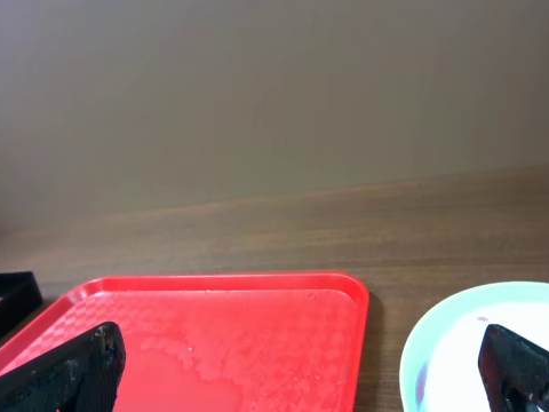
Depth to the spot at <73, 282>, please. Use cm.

58.0

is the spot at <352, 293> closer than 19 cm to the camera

no

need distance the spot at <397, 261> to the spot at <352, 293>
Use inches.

3.0

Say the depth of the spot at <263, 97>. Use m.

0.599

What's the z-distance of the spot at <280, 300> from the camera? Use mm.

402

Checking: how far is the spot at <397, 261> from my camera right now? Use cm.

41.2

